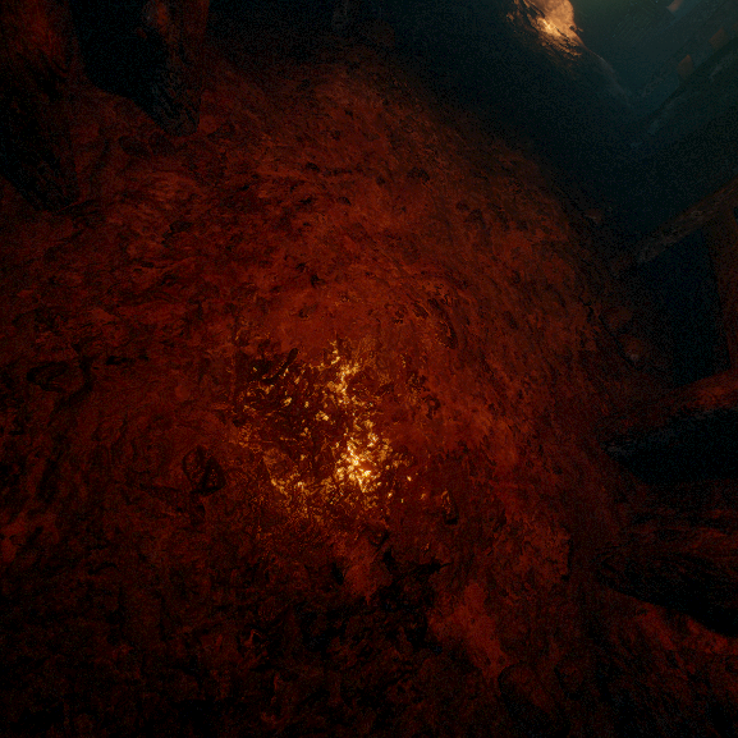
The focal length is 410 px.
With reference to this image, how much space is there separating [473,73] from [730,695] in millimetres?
6700

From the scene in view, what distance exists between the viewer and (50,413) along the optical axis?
67.4 inches

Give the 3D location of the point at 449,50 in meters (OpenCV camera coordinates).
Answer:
(1.10, -4.37, 5.47)

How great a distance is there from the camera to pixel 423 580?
7.01 ft

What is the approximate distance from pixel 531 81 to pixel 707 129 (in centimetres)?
268

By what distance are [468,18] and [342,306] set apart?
6734mm

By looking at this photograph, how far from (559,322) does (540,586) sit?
2381mm

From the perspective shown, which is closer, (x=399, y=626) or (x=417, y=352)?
(x=399, y=626)

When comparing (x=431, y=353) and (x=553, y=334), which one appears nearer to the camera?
(x=431, y=353)

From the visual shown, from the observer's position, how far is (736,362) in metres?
2.94

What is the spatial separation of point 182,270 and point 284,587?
5.94 ft

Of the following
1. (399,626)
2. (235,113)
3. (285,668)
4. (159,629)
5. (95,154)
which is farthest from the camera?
(235,113)

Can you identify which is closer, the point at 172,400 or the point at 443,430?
the point at 172,400

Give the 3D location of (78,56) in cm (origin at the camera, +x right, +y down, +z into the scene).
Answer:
(-193, -208, 260)

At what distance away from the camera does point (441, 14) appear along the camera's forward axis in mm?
5846

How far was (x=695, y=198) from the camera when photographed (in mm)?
5165

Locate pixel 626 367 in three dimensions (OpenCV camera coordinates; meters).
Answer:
(2.45, -0.02, 3.98)

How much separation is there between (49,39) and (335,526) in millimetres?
2498

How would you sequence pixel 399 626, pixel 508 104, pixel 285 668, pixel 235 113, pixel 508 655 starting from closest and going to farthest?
pixel 285 668 < pixel 399 626 < pixel 508 655 < pixel 235 113 < pixel 508 104

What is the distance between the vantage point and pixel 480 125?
4857mm

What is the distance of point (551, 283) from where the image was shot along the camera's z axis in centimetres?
407

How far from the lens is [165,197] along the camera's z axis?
8.62 feet

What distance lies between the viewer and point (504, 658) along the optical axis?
7.14ft
